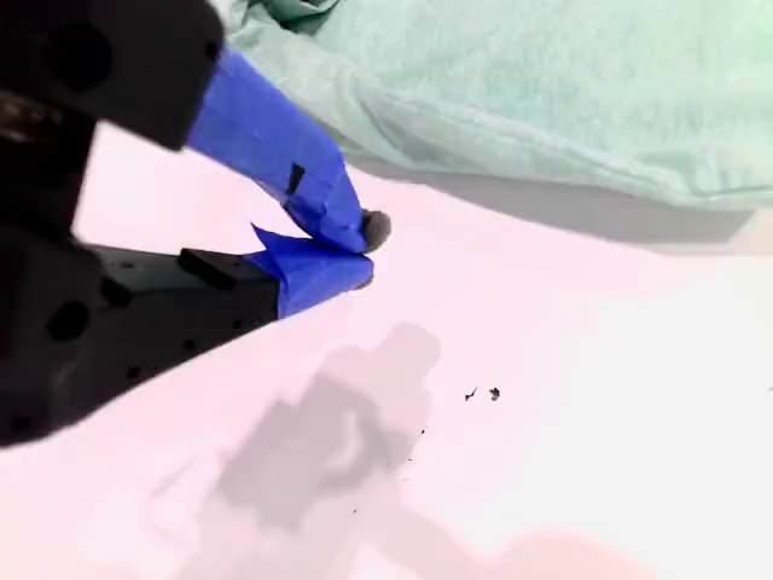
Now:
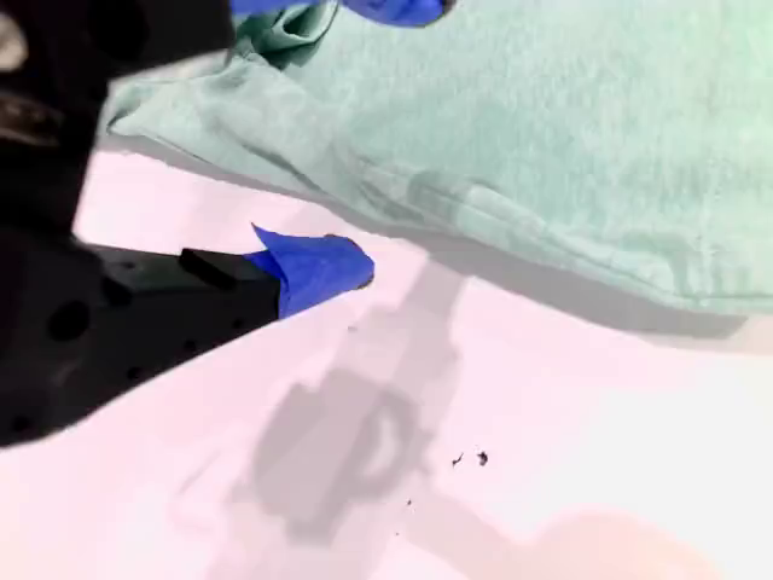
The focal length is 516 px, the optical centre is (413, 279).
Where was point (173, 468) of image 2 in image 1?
[174, 411]
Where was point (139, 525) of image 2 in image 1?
[135, 464]
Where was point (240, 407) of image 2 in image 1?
[248, 356]
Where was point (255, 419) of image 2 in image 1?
[262, 367]
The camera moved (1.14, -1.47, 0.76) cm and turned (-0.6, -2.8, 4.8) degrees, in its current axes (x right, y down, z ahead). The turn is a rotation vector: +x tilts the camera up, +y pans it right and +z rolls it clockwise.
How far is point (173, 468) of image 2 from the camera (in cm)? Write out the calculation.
Same point in image 1: (174, 411)
Lens distortion: too large to triangulate
Depth by eye ≈ 17.1 cm
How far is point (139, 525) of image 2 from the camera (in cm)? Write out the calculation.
Same point in image 1: (135, 464)
Lens distortion: too large to triangulate
Depth by eye ≈ 17.1 cm
